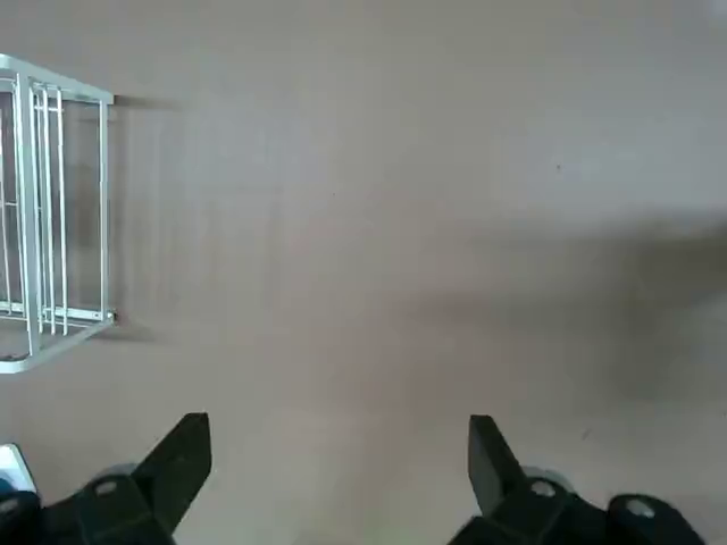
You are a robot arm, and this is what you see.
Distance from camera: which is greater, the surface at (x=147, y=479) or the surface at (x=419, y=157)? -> The surface at (x=419, y=157) is the farther one.
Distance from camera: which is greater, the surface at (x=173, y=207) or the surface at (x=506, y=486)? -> The surface at (x=173, y=207) is the farther one.
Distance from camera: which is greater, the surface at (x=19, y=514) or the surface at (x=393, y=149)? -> The surface at (x=393, y=149) is the farther one.
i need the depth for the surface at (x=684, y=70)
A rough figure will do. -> Estimated at 22 inches.
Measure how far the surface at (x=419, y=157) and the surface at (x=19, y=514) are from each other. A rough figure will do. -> Roughly 22 inches in a straight line.
